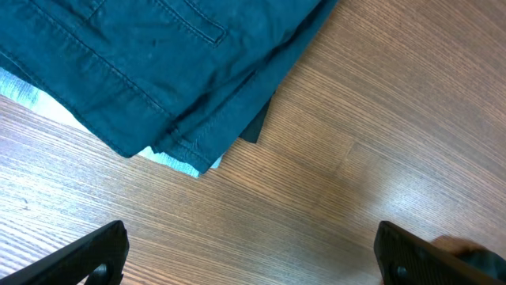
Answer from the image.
Placing a thin print of this photo face up on a lightbox and looking down, which side would the dark cloth at <164, 70> appear on: right or left? Answer: Left
If the robot was trying to centre the pale blue garment at <28, 96>, did its aim overshoot to the right? Answer: Yes
